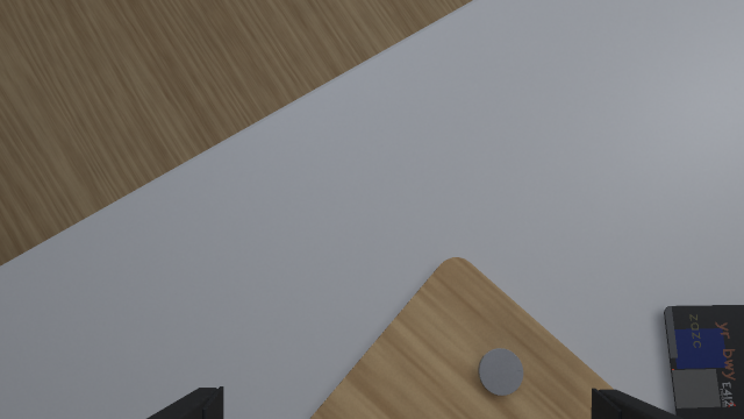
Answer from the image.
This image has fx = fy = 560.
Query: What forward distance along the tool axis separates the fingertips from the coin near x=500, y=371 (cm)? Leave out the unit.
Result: 7.2
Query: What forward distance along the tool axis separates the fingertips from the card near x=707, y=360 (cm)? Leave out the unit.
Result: 8.2
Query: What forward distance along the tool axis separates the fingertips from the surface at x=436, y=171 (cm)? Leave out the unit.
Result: 9.2
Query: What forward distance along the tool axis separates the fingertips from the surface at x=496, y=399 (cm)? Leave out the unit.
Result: 7.1
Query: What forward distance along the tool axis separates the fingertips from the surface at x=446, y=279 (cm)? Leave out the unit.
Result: 8.0
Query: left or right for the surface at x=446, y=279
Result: right
